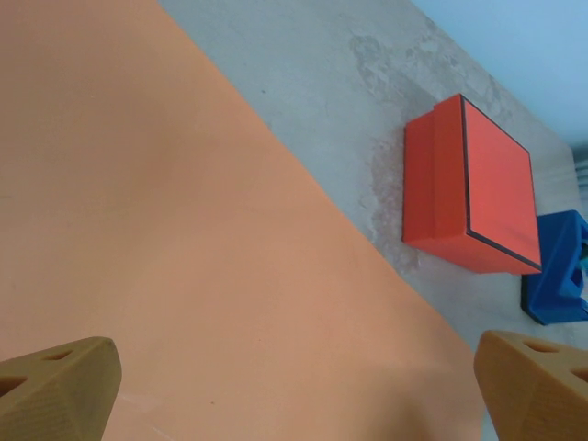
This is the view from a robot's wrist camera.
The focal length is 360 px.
Input: Out of pixel (310, 348) and pixel (495, 313), which one is the farther away?
(1) pixel (310, 348)
(2) pixel (495, 313)
Output: 2
Input: What's the z-distance of pixel (363, 423) from the camera?
(1) 28.7 centimetres
(2) 13.3 centimetres
(3) 6.2 centimetres
Output: 1
Input: Can you tell if the box located at (478, 188) is more than 18 centimetres away from the camera?
(1) No
(2) Yes
Output: 2
Input: Does the dispenser located at (556, 277) or pixel (463, 154) sit farther from the camera?
(1) the dispenser located at (556, 277)
(2) pixel (463, 154)
Output: 1
Input: closer to camera: pixel (294, 104) or pixel (160, 163)?
(1) pixel (294, 104)
(2) pixel (160, 163)
Output: 2
Input: From the dispenser located at (556, 277), how far is pixel (294, 104)?
(1) 42.4 centimetres
(2) 82.8 centimetres
Output: 1
Input: distance camera pixel (201, 67)
(1) 18.1 centimetres
(2) 27.1 centimetres
Output: 2
